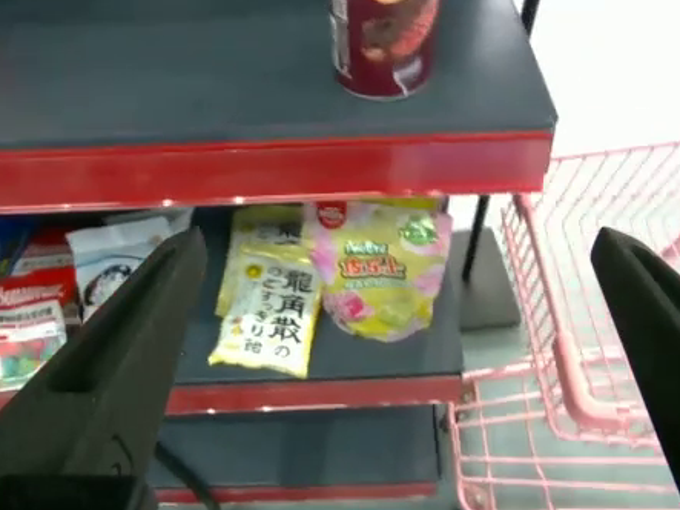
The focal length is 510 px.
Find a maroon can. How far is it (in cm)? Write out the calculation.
Pixel: (384, 16)
Edges: (333, 43), (432, 43)
Size in pixels = 432 - 333 = 99 px
True size: about 5.8 cm
Depth = focal length * true size / size in pixels = 510 * 5.8 / 99 = 29.9 cm
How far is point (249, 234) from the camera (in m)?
0.760
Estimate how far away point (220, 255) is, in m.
0.762
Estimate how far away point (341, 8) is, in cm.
28.0
